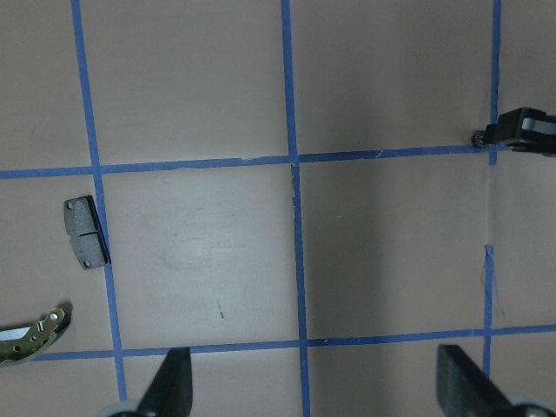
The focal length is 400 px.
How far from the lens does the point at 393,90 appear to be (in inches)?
18.79

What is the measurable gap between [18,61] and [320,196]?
0.388 meters

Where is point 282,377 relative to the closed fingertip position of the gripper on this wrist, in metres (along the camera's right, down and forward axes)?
(-0.009, 0.164, 0.372)

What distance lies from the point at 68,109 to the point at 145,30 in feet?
0.426

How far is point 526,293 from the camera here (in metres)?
0.519

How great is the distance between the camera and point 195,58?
0.469 m

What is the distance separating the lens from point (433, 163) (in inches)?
19.34

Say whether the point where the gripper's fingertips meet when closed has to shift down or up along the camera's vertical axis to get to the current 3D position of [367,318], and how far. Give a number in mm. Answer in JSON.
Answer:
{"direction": "down", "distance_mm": 83}

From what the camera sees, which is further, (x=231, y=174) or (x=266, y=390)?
(x=266, y=390)

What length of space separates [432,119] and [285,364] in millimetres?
361

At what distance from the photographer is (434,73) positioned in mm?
475

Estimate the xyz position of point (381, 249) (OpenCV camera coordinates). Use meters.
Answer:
(0.128, 0.050, 0.507)

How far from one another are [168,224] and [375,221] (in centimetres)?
25.8

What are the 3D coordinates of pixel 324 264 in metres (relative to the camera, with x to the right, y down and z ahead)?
(0.056, 0.069, 0.510)

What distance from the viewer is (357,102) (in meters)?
0.479

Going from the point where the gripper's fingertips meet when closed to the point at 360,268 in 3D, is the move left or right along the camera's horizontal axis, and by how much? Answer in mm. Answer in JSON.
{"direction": "right", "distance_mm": 89}

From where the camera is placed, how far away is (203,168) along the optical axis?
48.9cm

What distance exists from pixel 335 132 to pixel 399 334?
27.4 centimetres

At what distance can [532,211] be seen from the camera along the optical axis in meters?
0.502

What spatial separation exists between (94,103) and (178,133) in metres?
0.104

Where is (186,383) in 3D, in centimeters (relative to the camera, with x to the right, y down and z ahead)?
(-3.2, 6.0, 13.9)

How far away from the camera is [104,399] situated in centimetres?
53.5

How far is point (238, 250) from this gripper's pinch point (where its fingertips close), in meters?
0.351

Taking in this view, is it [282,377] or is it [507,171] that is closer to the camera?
[507,171]

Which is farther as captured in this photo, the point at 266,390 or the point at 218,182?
the point at 266,390
